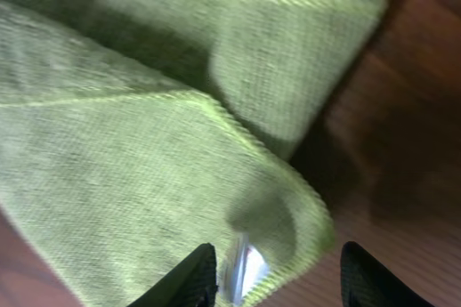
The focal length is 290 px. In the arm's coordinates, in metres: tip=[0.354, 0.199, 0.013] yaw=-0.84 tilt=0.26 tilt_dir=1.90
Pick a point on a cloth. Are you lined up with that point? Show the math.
Cloth: pixel (167, 192)
Where the gripper would land: (278, 254)
Offset right in the image ~ -0.045 m
Offset up in the image ~ 0.016 m
Image right, in the arm's axes = (cos(yaw), sin(yaw)) = (cos(-0.84), sin(-0.84)) = (0.667, -0.745)
Image up, in the arm's axes = (-sin(yaw), cos(yaw)) = (0.745, 0.667)
Move = offset right * image right + offset up * image up = -0.045 * (0.667, -0.745) + 0.016 * (0.745, 0.667) = (-0.018, 0.044) m
Target = tip + move = (0.354, 0.199) + (-0.018, 0.044) = (0.336, 0.243) m
Length of the move = sqrt((-0.018)**2 + 0.044**2) = 0.048 m
Lined up (within 0.02 m)? 0.048 >= 0.02, so no
